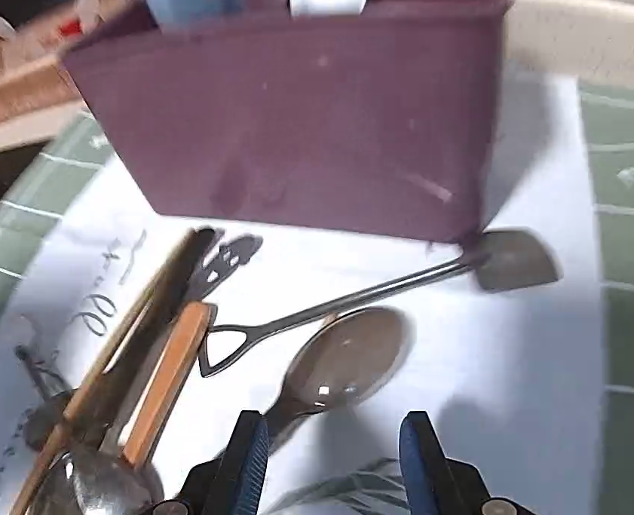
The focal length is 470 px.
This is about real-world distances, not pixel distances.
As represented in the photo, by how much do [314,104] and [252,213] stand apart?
0.08 metres

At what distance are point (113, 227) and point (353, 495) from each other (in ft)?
0.65

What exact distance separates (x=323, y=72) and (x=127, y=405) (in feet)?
0.48

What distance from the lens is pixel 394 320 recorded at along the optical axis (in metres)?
0.17

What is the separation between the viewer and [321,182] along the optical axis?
18.8 centimetres

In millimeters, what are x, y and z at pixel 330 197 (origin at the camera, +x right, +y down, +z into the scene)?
(6, -25, 194)

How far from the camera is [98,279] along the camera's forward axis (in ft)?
0.74

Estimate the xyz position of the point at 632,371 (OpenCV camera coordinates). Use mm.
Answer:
(114, 38, 136)

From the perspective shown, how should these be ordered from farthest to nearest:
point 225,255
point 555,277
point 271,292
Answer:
1. point 225,255
2. point 271,292
3. point 555,277

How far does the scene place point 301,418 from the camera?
0.512ft

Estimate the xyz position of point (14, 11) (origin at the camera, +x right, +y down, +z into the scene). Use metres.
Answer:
(-0.311, -0.263, 0.355)

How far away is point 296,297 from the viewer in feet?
0.63

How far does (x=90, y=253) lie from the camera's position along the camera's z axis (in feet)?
0.79

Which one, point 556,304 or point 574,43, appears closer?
point 556,304

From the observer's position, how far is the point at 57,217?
26.9cm

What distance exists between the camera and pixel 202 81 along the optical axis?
16.3 centimetres

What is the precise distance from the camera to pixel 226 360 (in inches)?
7.00

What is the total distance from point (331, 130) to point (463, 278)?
7.8 centimetres

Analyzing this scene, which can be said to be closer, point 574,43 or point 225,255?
point 225,255

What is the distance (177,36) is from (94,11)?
0.29m

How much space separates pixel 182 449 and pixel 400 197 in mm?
128

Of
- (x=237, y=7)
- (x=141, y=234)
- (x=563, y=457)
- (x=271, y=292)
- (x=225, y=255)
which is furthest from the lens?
(x=141, y=234)

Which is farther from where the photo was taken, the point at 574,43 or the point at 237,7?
the point at 574,43
